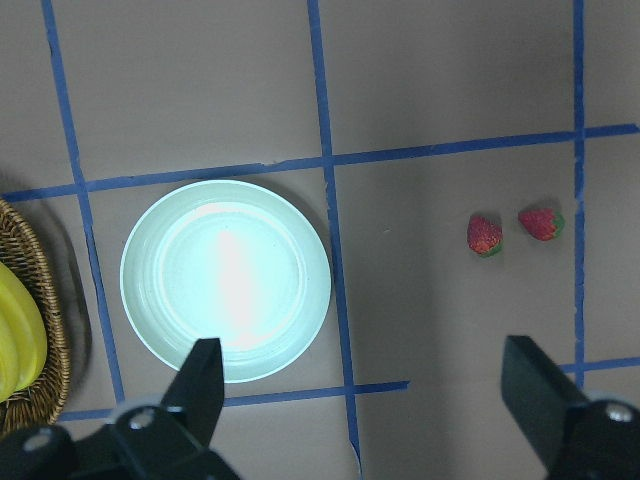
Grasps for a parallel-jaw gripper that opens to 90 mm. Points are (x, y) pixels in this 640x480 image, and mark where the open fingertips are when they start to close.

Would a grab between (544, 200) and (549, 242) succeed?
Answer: Yes

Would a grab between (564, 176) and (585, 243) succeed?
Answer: No

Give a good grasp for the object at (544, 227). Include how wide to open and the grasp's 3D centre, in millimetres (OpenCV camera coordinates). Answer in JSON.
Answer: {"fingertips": [[534, 198], [544, 246]], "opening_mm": 49, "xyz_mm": [203, -15, 449]}

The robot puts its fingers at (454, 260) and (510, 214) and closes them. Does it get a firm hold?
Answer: Yes

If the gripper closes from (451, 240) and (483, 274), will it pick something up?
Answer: No

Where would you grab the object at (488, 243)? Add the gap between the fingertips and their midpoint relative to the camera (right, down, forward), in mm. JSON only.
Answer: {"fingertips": [[466, 261], [495, 212]], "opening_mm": 55, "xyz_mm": [148, -1, 451]}

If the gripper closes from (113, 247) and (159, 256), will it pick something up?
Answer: Yes

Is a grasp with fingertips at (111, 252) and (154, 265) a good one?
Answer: Yes

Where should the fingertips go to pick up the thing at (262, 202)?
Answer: [[117, 227], [168, 243]]

